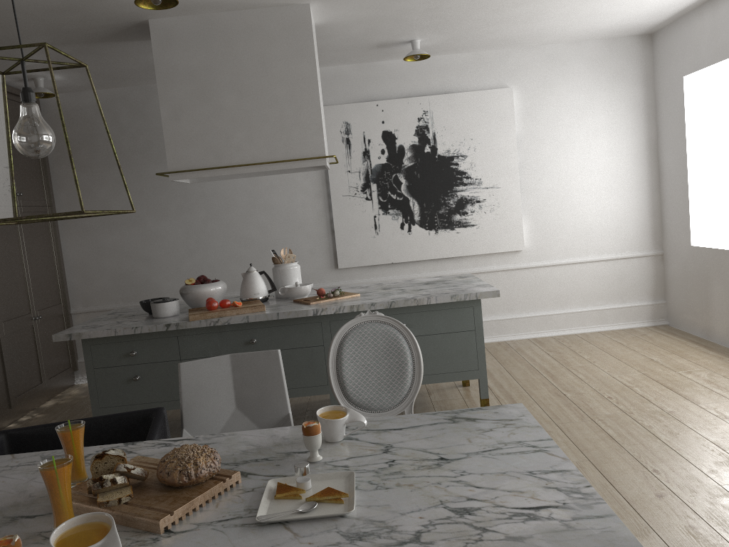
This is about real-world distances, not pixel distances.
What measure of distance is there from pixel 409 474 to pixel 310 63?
2.66 m

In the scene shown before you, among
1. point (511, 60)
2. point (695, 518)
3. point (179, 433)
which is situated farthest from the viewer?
point (511, 60)

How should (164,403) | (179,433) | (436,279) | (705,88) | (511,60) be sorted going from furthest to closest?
1. (511,60)
2. (705,88)
3. (436,279)
4. (179,433)
5. (164,403)

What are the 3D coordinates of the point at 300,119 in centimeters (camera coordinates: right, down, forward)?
(-36, -87, 357)

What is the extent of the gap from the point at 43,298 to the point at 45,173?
3.38 feet

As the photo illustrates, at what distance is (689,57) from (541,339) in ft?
7.80

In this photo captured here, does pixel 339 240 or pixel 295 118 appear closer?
pixel 295 118

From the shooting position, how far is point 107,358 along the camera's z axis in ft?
11.2

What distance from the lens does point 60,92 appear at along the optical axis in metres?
5.06

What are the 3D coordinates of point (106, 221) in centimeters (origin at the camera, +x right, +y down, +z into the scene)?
(-212, -43, 519)

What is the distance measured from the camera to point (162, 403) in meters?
3.45

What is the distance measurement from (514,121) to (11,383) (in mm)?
4198

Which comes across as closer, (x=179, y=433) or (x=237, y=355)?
(x=237, y=355)

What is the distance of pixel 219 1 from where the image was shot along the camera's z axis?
10.9ft

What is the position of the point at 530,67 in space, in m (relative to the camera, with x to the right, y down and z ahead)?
(1.34, -1.67, 5.10)

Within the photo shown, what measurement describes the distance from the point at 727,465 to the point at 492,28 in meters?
3.15

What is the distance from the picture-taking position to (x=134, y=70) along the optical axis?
4595 millimetres

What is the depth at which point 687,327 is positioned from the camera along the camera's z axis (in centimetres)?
499

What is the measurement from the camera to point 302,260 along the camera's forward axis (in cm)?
524

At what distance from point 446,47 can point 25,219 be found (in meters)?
4.10

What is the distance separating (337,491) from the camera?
1410mm

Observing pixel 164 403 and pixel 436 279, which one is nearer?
pixel 164 403

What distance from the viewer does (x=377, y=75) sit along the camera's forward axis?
509cm
